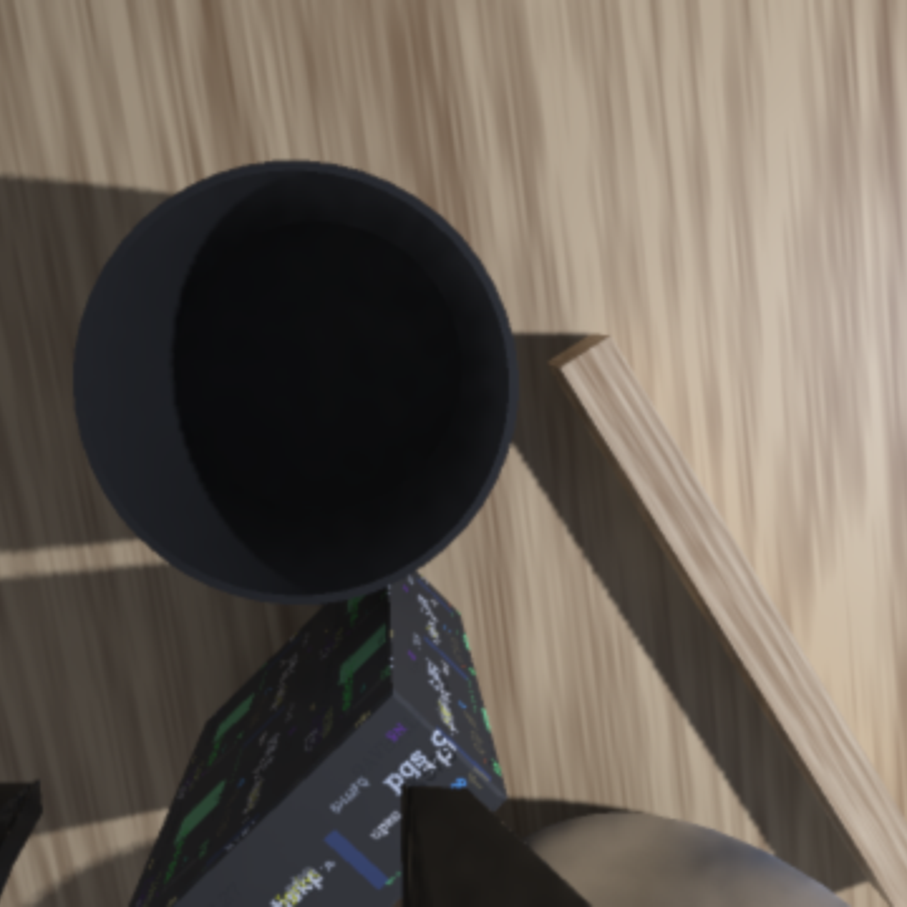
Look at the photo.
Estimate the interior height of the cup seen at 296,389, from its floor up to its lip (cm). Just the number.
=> 7
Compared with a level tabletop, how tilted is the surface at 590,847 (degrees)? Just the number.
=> 76
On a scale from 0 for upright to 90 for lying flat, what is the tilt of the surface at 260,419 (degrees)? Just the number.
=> 90
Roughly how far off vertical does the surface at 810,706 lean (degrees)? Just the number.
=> 90
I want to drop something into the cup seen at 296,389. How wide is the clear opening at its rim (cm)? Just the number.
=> 9
